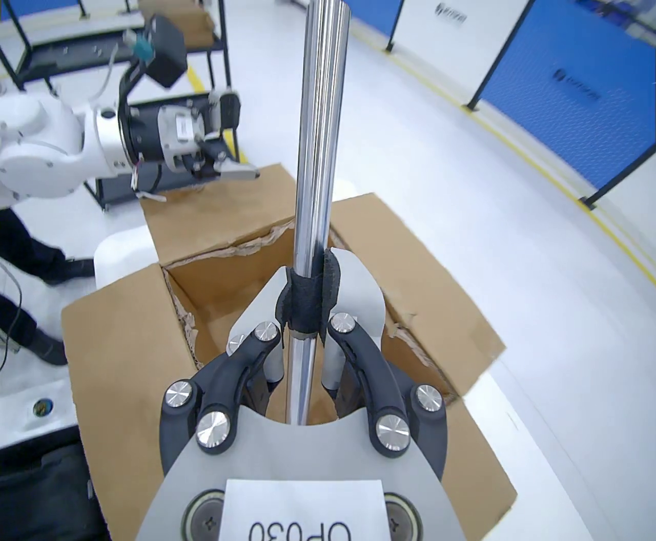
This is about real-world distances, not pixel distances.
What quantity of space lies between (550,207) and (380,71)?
2070 mm

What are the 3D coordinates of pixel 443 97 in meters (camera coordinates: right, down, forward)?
(1.344, -1.724, 2.353)

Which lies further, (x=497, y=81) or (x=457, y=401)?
(x=497, y=81)

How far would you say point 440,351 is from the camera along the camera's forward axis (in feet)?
0.95

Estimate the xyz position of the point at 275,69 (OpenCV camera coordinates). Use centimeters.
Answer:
(-32.7, -188.7, 227.4)

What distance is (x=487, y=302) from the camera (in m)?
1.26

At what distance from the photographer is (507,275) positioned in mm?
1356

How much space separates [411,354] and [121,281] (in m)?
0.36

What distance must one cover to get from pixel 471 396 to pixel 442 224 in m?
1.30

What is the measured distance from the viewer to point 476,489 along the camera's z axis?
0.786 feet

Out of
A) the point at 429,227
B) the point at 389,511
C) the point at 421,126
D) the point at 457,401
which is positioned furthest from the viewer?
the point at 421,126

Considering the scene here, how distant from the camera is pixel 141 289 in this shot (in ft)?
0.96

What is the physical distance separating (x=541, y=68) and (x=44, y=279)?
11.527 feet

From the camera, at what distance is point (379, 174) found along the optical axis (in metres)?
1.67

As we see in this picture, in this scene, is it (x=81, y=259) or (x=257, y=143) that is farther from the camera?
(x=257, y=143)

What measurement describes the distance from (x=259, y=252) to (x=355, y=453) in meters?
0.33

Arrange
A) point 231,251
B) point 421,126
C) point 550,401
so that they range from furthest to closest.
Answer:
point 421,126, point 550,401, point 231,251

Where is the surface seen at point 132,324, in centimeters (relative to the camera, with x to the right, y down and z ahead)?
(-19.5, 6.1, 27.2)

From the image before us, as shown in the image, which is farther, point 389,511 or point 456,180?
point 456,180

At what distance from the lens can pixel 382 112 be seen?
2072 millimetres

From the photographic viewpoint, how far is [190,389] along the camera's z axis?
8.3 centimetres

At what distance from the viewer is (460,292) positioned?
13.37 inches

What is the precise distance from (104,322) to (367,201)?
1.251ft
